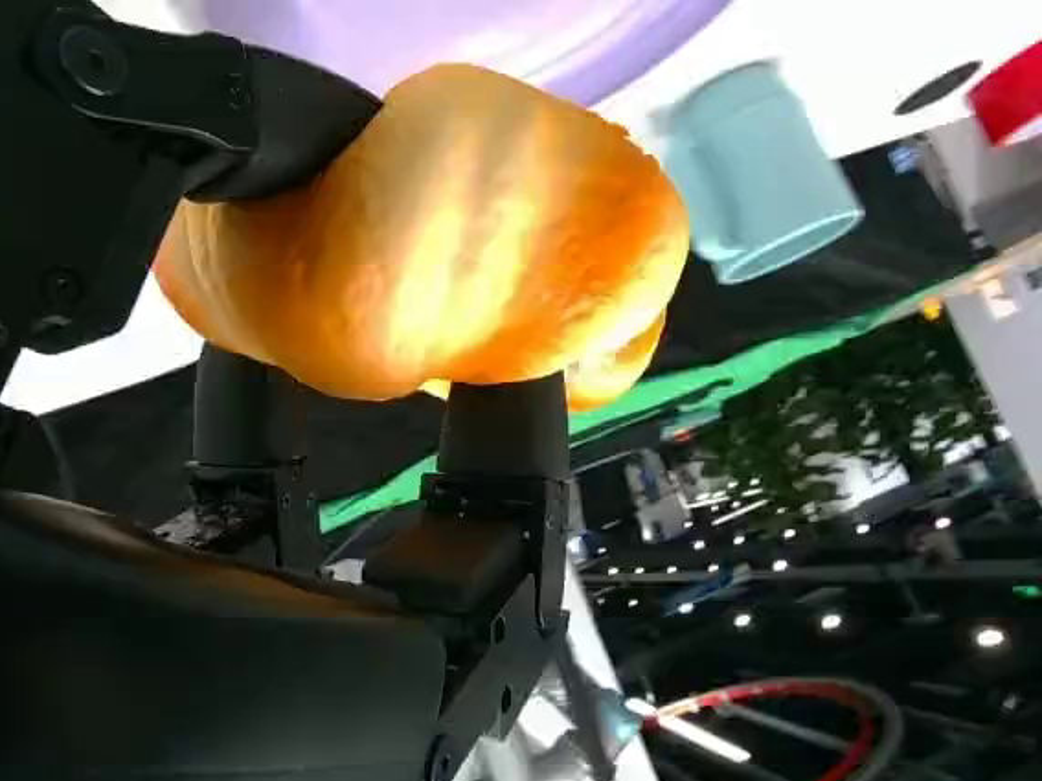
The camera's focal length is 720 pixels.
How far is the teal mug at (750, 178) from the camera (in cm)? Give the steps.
Real span ≈ 11.0 cm
Opposite edges: (700, 86), (794, 259)
Span in pixels = √((794 − 700)² + (259 − 86)²) = 197 px
Distance from the camera = focal length × real span ÷ span in pixels = 720 × 11.0 ÷ 197 = 40.2 cm
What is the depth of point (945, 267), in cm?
98.2
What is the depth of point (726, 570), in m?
4.838
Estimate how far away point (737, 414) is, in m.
4.380
